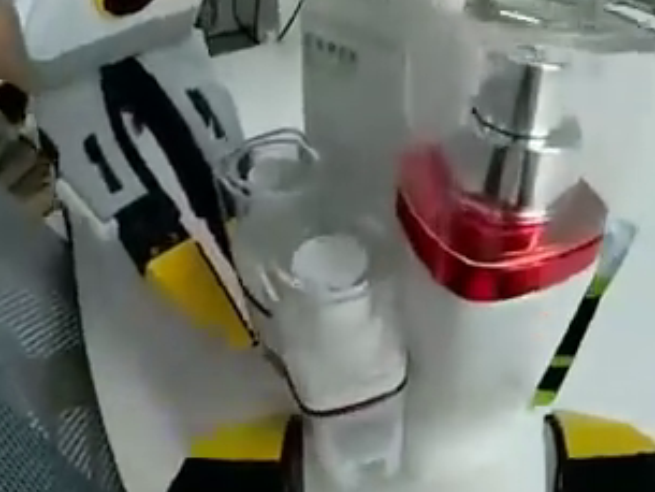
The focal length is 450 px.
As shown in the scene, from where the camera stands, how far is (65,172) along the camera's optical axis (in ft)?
0.49

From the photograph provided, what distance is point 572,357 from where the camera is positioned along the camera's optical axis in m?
0.19

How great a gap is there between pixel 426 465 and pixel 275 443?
7.4 centimetres

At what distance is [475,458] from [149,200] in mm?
154

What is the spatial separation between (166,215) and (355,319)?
3.94 inches

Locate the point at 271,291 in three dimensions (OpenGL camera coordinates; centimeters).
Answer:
(-1.2, -1.0, -9.7)

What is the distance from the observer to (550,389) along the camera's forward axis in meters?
0.18

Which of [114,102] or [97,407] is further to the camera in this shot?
[97,407]

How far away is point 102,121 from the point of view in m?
0.16

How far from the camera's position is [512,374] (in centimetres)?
10.1

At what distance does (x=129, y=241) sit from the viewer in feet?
0.51

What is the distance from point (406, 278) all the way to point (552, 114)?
0.04 meters

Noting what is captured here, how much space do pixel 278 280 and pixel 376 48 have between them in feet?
0.19

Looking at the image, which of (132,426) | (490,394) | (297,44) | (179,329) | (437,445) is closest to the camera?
(490,394)

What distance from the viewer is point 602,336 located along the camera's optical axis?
7.68 inches

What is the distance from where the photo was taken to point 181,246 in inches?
6.31

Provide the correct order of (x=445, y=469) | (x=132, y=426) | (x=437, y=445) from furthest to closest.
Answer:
1. (x=132, y=426)
2. (x=445, y=469)
3. (x=437, y=445)

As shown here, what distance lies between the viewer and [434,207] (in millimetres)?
81

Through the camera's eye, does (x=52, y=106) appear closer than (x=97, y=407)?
Yes

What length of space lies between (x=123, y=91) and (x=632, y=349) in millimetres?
271

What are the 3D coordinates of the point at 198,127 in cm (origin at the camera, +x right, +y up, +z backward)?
(-5.6, 4.8, -18.1)

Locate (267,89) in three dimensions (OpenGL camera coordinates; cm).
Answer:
(-6.4, 15.3, -43.0)

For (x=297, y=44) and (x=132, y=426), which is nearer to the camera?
(x=132, y=426)
